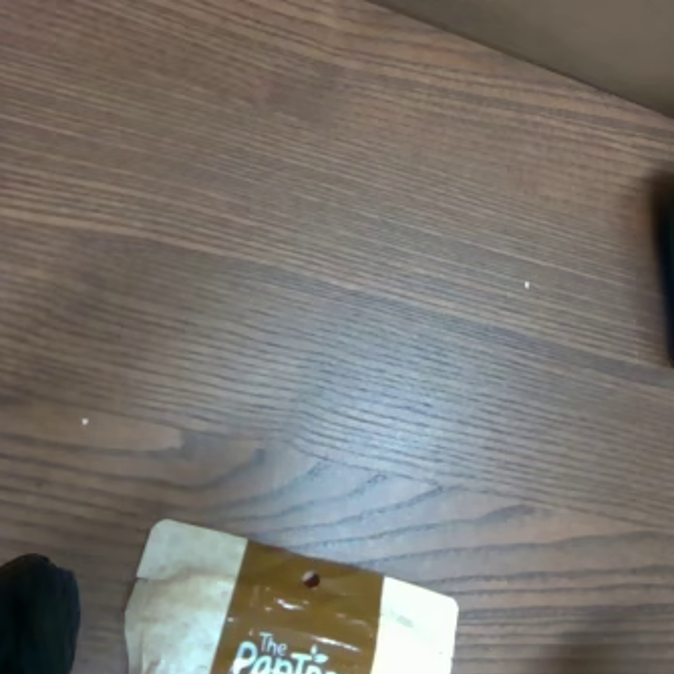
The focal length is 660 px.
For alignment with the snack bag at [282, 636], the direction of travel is left.
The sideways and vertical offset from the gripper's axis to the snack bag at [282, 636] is 2 inches to the left and 6 inches down.
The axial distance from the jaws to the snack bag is 5 inches.
